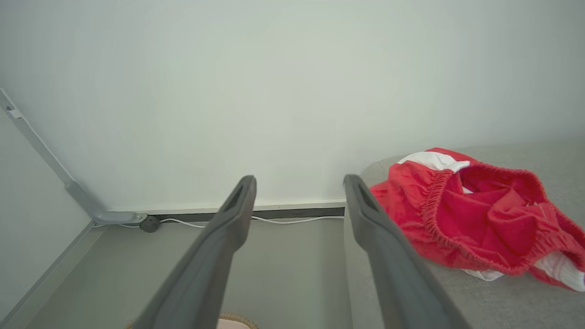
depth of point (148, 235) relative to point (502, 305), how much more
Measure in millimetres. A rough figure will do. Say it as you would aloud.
five hundred forty-three millimetres

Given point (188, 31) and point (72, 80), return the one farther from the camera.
point (72, 80)

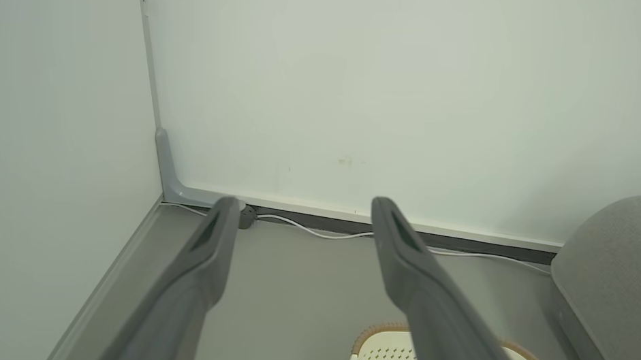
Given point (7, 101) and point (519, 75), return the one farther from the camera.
point (519, 75)

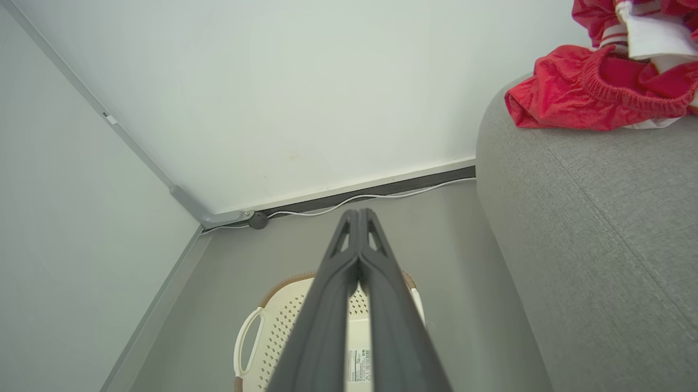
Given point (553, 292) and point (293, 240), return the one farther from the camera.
point (293, 240)

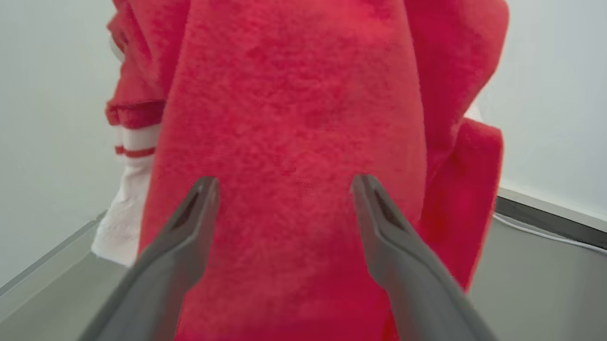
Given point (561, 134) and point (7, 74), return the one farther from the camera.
point (561, 134)

